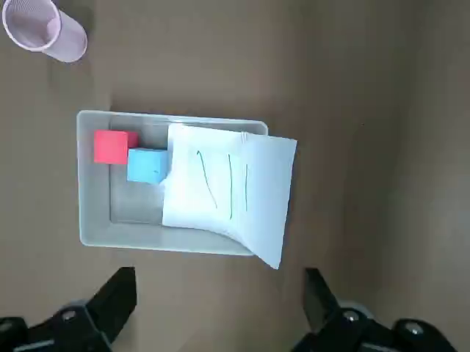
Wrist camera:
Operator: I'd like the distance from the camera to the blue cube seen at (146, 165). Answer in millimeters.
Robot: roughly 528 millimeters
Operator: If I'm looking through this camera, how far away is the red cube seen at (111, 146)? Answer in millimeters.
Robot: roughly 519 millimeters
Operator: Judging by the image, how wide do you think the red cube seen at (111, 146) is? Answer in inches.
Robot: roughly 2.7 inches
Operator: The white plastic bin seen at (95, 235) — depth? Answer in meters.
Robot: roughly 0.536 meters
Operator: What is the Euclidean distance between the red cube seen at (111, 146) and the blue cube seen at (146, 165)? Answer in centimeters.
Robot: roughly 7.2 centimeters
